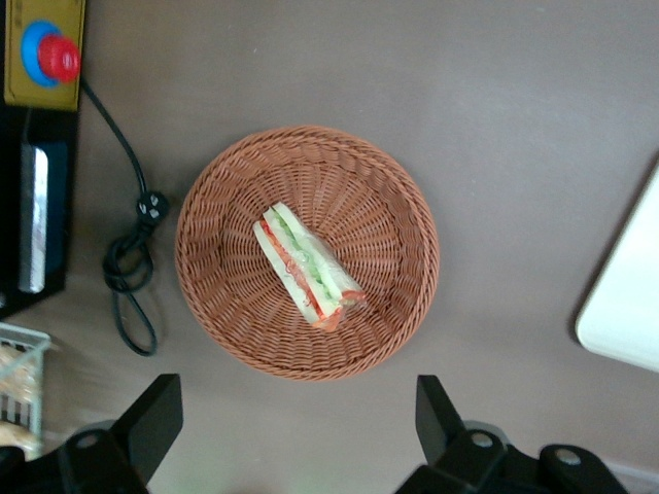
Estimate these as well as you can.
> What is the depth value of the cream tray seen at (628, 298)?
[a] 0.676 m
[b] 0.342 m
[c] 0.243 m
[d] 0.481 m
[d]
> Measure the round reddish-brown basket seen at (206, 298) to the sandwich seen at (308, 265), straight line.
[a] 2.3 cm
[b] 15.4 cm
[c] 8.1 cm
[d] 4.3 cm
[b]
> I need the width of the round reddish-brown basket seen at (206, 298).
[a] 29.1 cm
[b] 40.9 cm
[a]
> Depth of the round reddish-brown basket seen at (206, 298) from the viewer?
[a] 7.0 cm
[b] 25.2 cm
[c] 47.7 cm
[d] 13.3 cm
[c]
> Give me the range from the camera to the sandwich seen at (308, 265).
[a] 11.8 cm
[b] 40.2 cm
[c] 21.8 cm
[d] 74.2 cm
[b]
